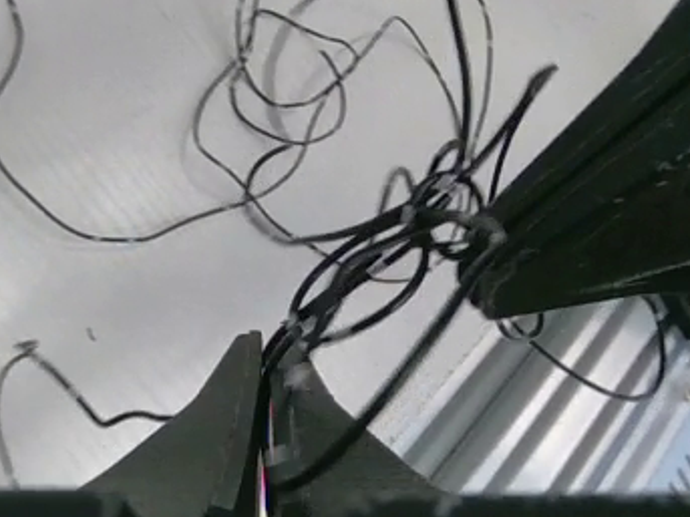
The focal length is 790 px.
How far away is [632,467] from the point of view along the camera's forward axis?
433 mm

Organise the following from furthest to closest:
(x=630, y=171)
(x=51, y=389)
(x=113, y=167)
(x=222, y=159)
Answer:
(x=222, y=159), (x=113, y=167), (x=51, y=389), (x=630, y=171)

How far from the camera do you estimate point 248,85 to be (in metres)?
0.326

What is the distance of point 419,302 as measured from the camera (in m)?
0.364

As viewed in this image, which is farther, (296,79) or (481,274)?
(296,79)

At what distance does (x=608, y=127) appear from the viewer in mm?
113

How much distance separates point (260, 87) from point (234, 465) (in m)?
0.264

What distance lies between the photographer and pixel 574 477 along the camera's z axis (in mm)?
406

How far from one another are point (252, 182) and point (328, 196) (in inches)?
1.48

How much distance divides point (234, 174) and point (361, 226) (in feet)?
0.207

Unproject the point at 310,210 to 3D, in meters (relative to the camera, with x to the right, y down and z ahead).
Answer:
(-0.016, -0.020, 0.335)

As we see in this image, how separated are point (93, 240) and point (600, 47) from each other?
1.090 feet

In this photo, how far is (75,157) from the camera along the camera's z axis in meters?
0.278

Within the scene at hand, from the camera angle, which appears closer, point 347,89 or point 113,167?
point 113,167

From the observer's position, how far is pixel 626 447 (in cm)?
43.3

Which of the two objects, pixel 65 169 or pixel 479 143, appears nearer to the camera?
pixel 65 169

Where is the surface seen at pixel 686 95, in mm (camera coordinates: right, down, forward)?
(46, -22, 112)

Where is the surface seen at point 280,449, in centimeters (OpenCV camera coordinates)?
(-0.8, 2.2, 9.0)

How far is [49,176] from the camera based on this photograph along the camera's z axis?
0.272 metres

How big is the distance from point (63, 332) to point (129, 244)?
0.041 meters

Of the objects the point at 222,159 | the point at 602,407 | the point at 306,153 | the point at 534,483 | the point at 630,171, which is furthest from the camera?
the point at 602,407

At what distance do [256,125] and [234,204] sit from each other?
0.118 feet

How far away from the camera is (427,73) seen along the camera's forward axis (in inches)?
15.22
